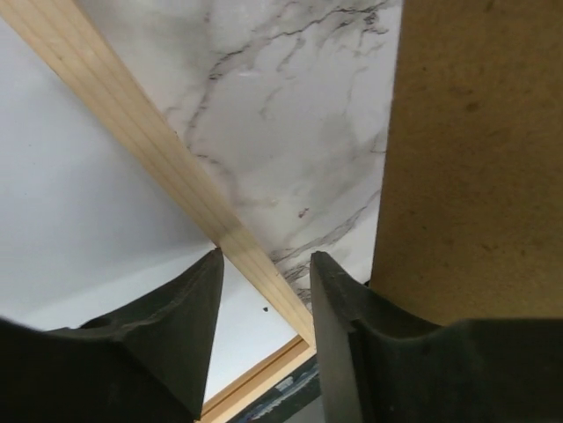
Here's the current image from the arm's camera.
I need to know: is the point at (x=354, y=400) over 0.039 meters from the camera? Yep.
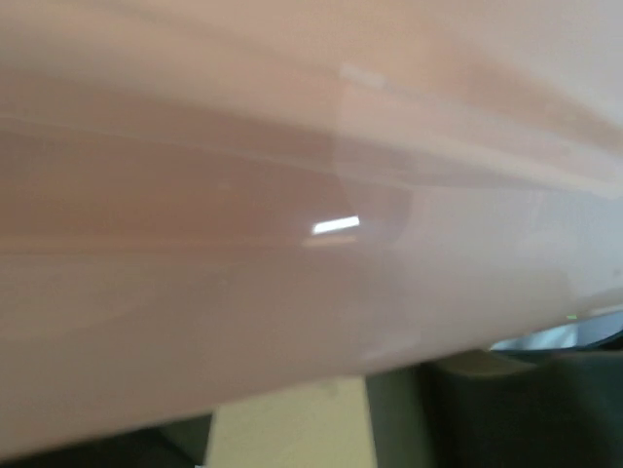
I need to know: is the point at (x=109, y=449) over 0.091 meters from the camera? Nope.
